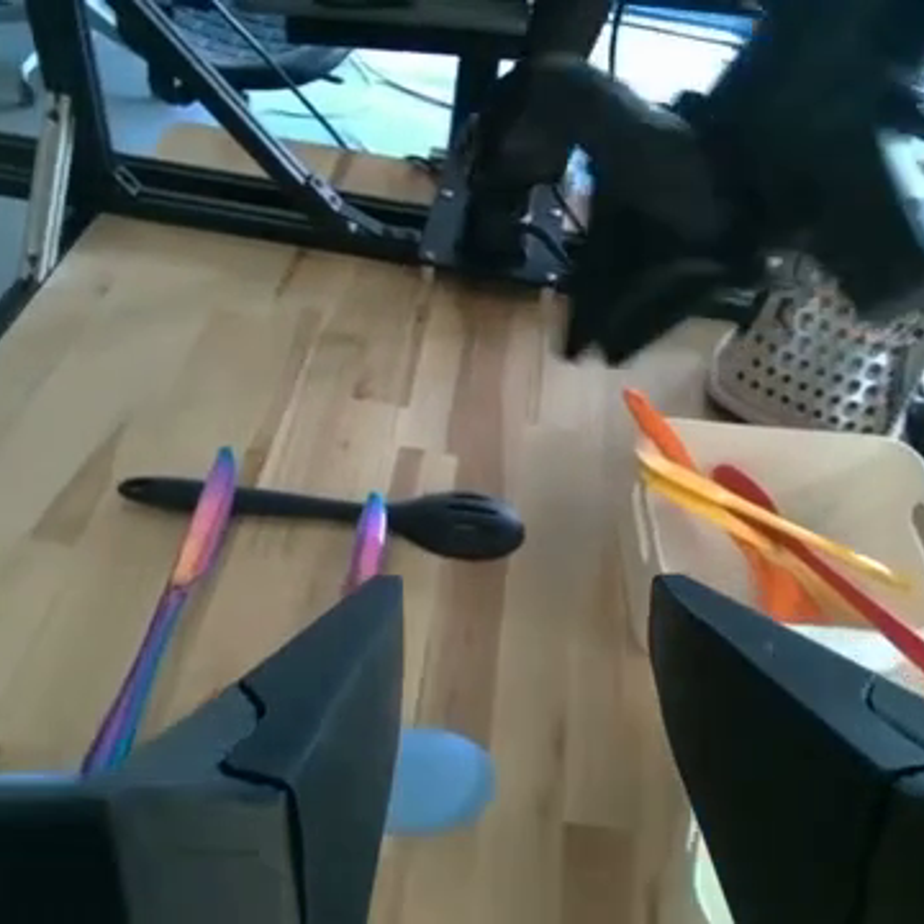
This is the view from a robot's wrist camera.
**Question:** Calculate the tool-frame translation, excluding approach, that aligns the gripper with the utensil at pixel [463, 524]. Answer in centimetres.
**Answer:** left by 0.9 centimetres / down by 17.6 centimetres

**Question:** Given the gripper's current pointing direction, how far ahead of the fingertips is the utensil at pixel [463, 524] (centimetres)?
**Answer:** about 40.5 centimetres

